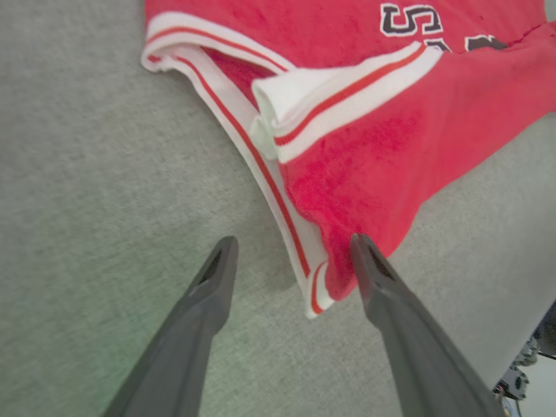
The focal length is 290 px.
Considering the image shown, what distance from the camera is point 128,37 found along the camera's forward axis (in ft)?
0.457

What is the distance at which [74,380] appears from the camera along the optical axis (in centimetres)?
11.5

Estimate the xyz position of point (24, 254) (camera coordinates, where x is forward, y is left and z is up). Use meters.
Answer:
(0.114, 0.099, -0.018)

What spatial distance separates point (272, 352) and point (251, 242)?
0.056m

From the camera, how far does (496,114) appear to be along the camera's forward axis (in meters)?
0.209

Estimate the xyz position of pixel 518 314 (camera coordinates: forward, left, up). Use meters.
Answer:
(0.247, -0.223, -0.099)

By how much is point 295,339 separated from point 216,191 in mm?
86

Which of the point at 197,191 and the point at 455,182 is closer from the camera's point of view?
the point at 197,191

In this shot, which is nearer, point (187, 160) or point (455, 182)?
point (187, 160)

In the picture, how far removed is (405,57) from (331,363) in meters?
0.176

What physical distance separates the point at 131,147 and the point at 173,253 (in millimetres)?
52

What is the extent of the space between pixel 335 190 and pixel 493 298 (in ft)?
0.667

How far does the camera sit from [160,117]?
0.453 feet

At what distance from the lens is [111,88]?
0.436 ft

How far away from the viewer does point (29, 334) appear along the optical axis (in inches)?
4.37

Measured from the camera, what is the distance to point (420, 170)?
0.161m

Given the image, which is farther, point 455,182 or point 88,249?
point 455,182

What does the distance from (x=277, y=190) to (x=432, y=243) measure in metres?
0.123

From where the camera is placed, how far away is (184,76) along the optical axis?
0.476ft

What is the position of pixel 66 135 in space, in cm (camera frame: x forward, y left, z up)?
(12.4, 9.0, 3.1)

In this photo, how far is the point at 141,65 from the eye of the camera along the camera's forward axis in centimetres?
13.9
